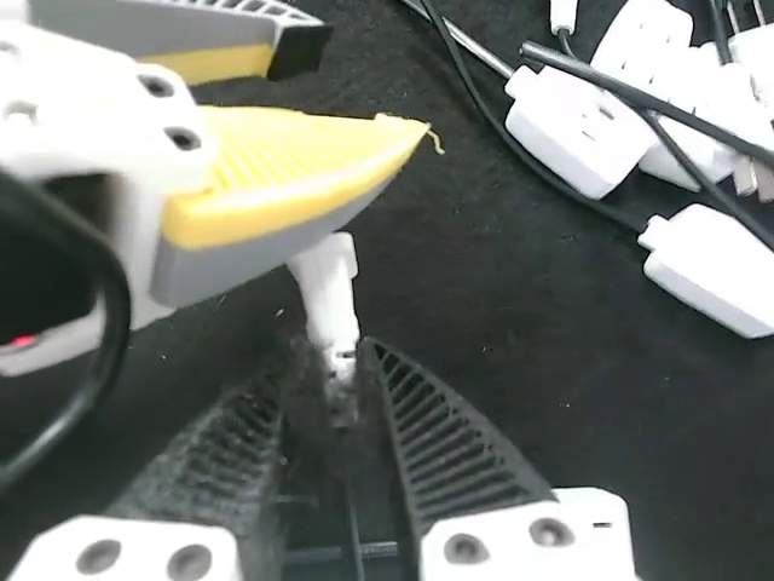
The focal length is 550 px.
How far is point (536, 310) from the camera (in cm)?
20.5
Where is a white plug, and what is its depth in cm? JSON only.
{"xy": [705, 259], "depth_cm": 19.6}
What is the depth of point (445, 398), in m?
0.109
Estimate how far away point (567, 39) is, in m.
0.223
